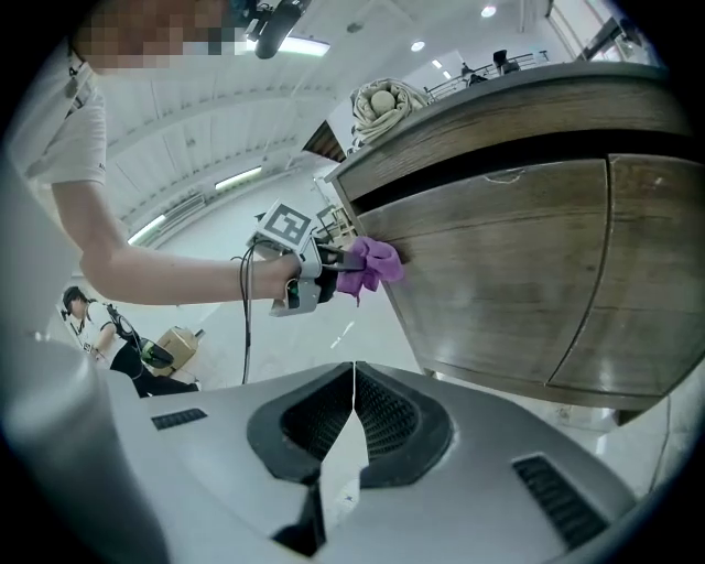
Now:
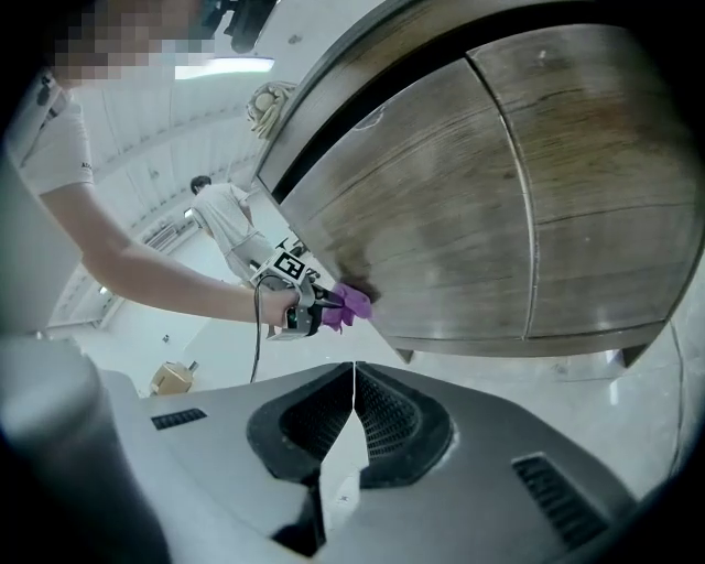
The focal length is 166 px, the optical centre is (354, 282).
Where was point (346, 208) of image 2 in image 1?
[439, 245]
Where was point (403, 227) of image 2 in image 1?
[490, 279]
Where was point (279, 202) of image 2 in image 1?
[356, 213]
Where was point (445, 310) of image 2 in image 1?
[491, 350]
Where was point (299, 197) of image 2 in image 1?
[385, 216]
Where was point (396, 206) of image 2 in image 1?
[492, 260]
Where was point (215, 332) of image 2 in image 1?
[232, 310]
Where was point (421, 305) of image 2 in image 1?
[470, 342]
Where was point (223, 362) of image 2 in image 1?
[234, 341]
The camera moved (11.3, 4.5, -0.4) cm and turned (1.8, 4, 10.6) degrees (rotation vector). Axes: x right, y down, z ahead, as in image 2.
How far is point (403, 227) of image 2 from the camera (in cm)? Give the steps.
In image 1: (490, 279)
Lens distortion: too large to triangulate
Depth by eye ≈ 22.5 cm
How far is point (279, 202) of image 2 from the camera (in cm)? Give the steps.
In image 1: (356, 213)
Lens distortion: too large to triangulate
Depth by eye ≈ 30.2 cm
